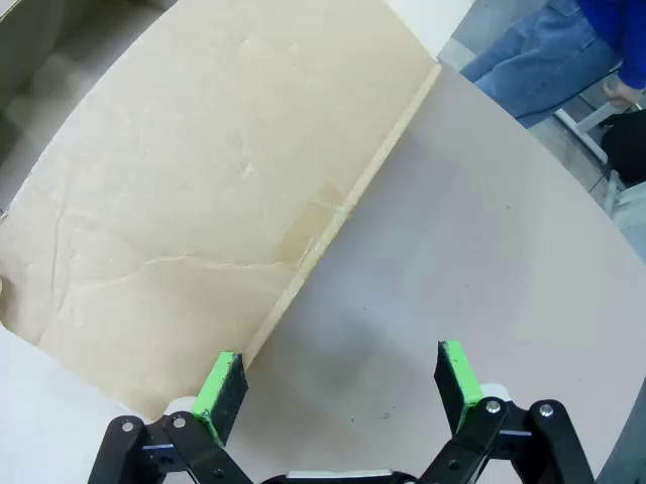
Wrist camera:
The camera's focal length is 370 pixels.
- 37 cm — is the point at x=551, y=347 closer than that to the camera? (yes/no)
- yes
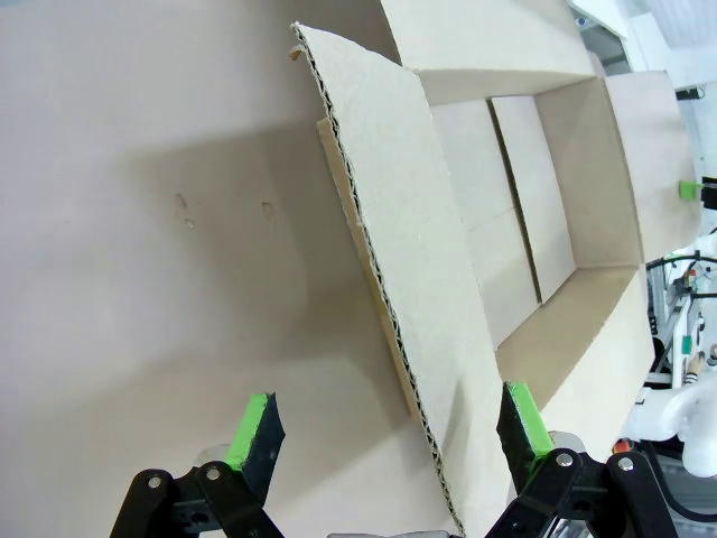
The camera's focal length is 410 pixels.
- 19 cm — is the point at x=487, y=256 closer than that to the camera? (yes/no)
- no
